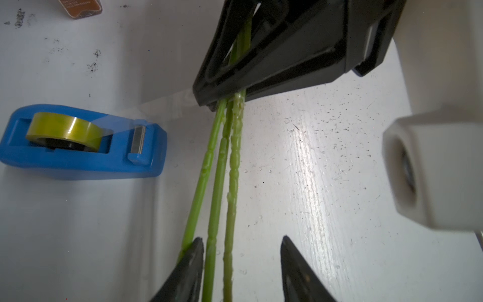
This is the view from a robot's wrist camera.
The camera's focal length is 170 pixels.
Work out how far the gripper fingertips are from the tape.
15.9 cm
